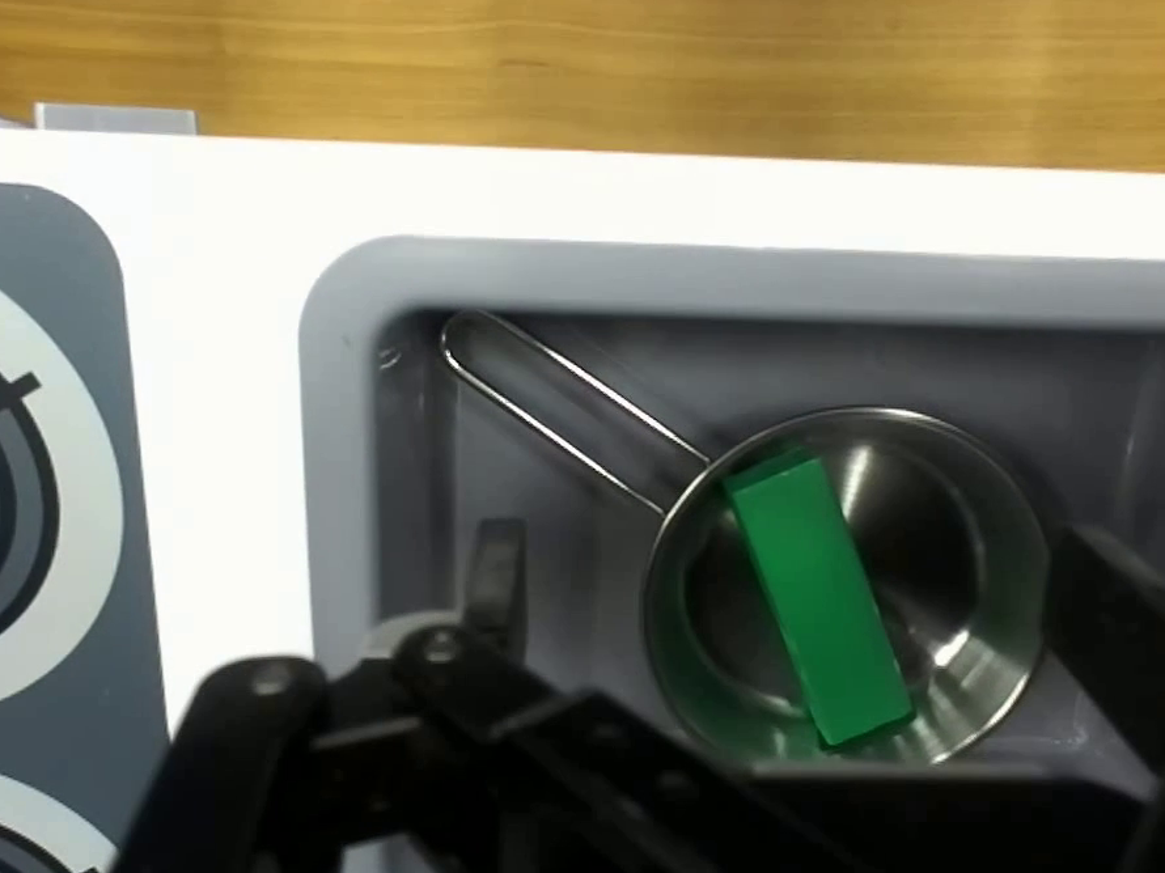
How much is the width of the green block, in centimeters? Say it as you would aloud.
Three centimetres
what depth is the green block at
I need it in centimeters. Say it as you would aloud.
Twenty-eight centimetres
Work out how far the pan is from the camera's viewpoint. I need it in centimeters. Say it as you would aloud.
Twenty-nine centimetres
